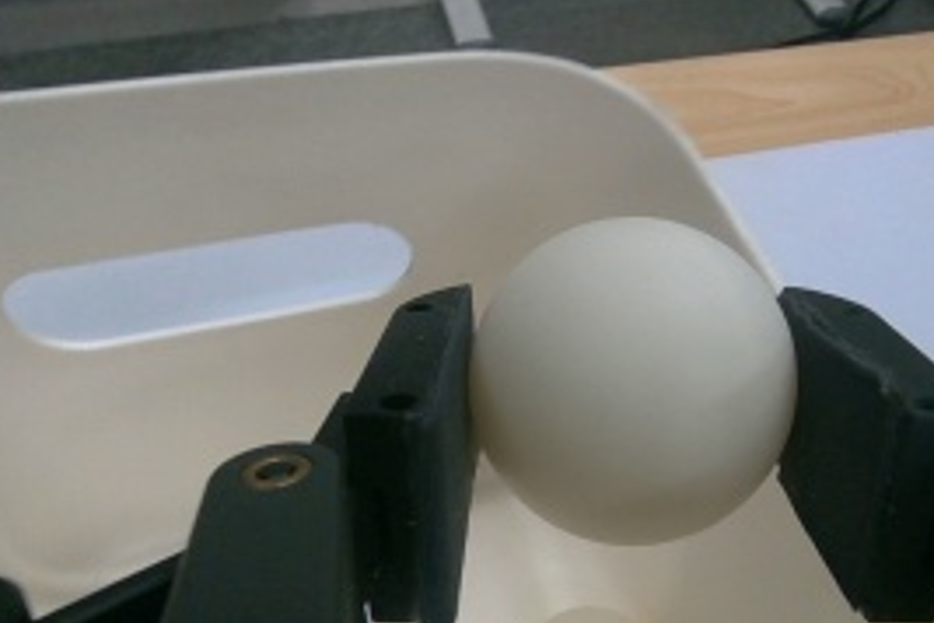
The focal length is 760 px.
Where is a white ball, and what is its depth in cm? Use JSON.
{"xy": [631, 372], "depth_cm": 9.7}
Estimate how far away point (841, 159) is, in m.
0.368
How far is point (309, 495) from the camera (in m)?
0.073
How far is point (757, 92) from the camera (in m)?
0.424
